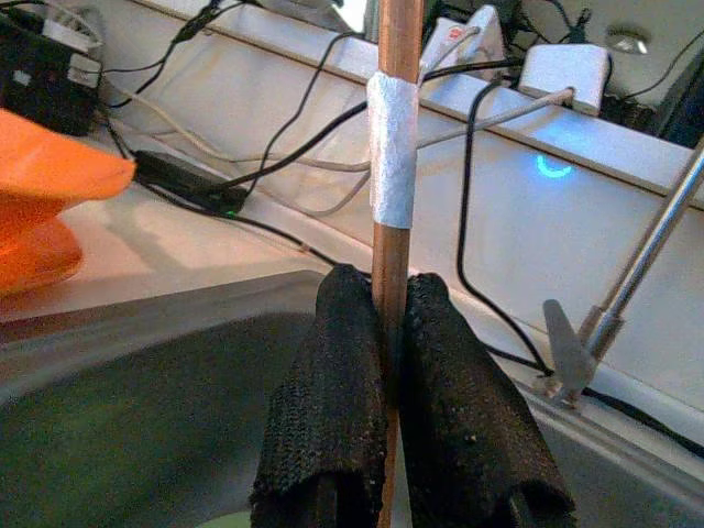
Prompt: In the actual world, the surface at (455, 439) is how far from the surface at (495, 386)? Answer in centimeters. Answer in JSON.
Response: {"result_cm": 1.0}

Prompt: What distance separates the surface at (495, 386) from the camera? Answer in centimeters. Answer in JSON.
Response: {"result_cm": 6.5}

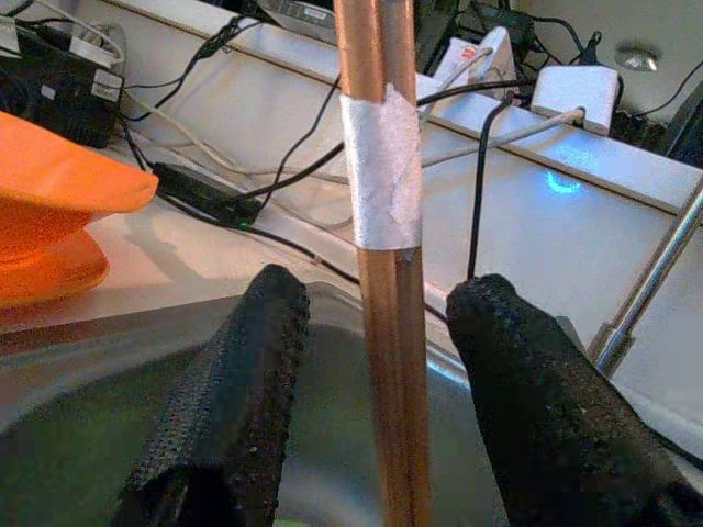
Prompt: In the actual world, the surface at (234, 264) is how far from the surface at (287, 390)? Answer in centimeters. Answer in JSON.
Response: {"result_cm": 34.8}

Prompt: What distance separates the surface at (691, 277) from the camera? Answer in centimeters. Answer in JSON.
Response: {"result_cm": 38.1}

